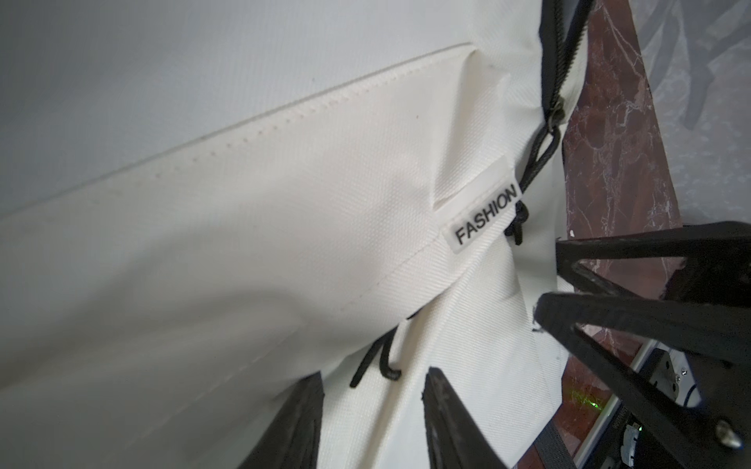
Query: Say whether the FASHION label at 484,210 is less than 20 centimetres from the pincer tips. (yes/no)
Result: yes
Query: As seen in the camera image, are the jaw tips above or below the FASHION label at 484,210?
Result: below
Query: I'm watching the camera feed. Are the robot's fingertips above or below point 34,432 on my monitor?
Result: above
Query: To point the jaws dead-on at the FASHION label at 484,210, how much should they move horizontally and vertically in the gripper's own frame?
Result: right by 4.7 centimetres, up by 4.5 centimetres
